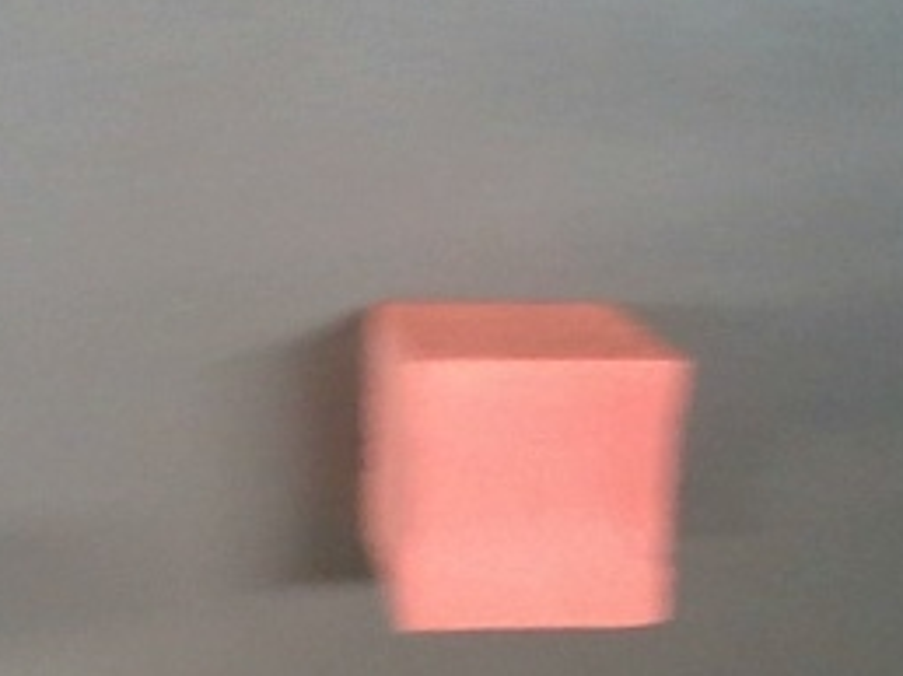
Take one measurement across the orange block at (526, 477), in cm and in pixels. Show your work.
Real span ~ 7.6 cm
Edge pixels: (526, 306), (526, 628)
Span in the image = 628 - 306 = 322 px
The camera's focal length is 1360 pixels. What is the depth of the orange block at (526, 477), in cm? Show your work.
Distance = focal length * real span / span in the image = 1360 * 7.6 / 322 = 32.1 cm
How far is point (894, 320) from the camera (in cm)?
34.9
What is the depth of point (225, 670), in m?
0.367
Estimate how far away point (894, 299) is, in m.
0.347
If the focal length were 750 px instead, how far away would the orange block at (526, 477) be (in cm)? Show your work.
Distance = focal length * real span / span in the image = 750 * 7.6 / 322 = 17.7 cm
